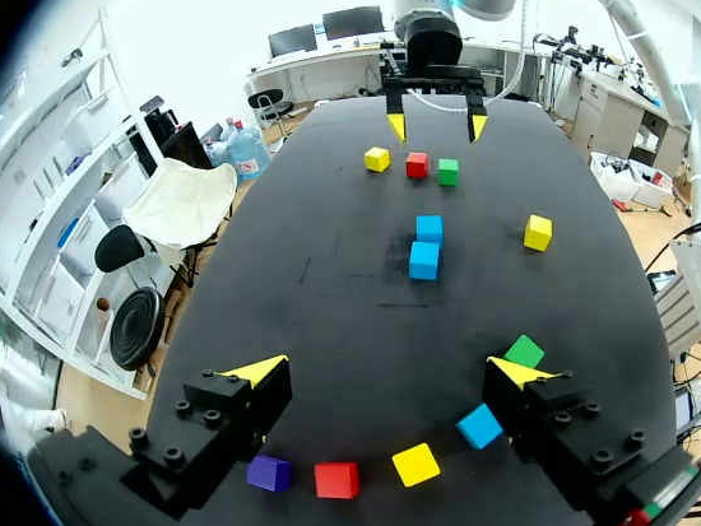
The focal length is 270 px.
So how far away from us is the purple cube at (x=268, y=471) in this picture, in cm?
17.5

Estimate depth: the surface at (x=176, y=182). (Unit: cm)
120.4

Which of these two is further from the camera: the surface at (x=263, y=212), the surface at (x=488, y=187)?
surface at (x=263, y=212)

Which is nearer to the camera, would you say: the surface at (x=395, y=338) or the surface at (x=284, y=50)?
surface at (x=395, y=338)

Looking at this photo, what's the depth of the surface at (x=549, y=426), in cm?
4.6

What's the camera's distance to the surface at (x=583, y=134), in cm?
127.9

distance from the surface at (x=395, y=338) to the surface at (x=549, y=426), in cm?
21.9

